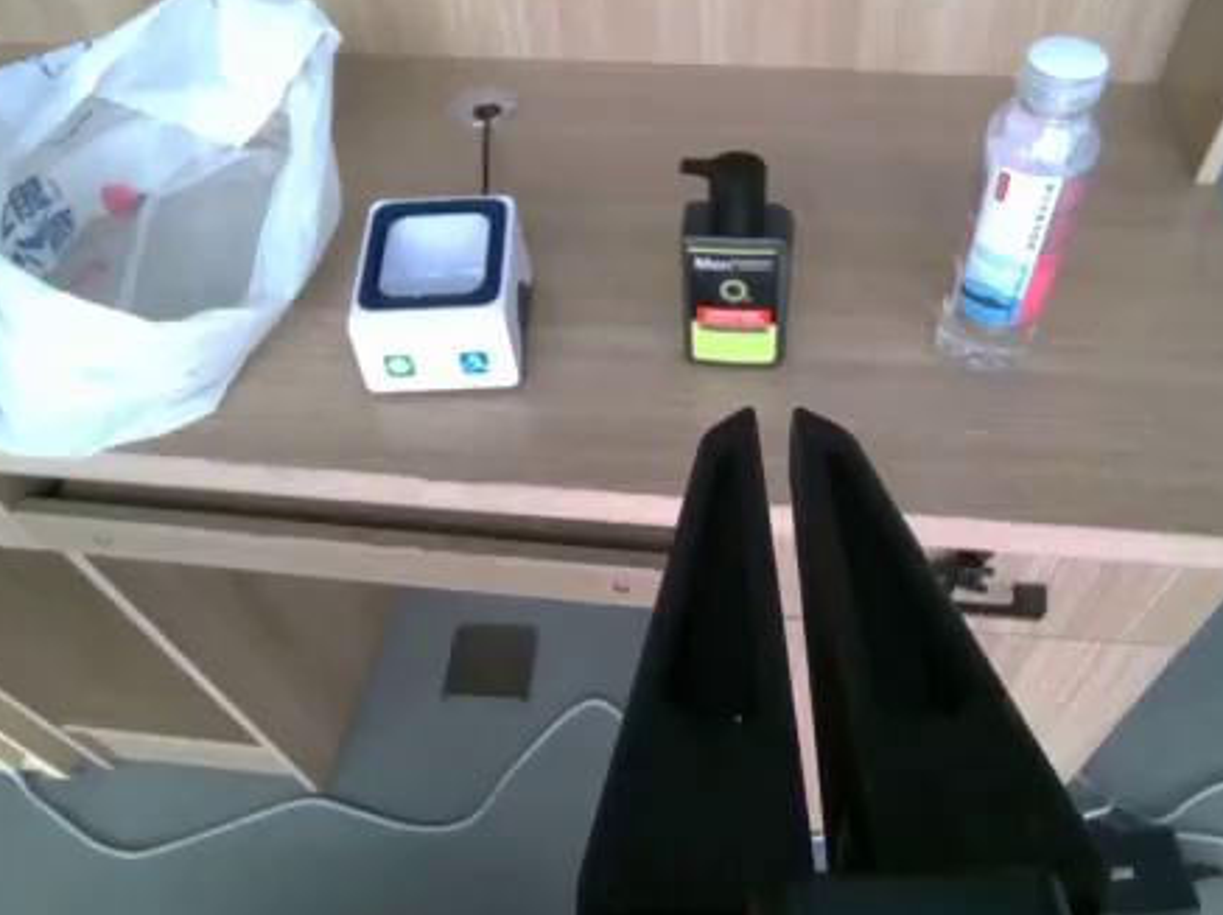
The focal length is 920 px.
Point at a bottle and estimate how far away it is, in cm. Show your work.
Location: (1042, 141)
Edges: (983, 193), (1070, 215)
Span in pixels = √((1070 - 983)² + (215 - 193)²) = 90 px
Actual span ≈ 4.7 cm
Distance = focal length × actual span / span in pixels = 920 × 4.7 / 90 = 48.0 cm
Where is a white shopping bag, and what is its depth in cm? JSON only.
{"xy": [65, 163], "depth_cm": 61.7}
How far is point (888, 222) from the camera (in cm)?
64.8
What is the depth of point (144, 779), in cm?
119.4
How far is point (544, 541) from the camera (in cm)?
59.3
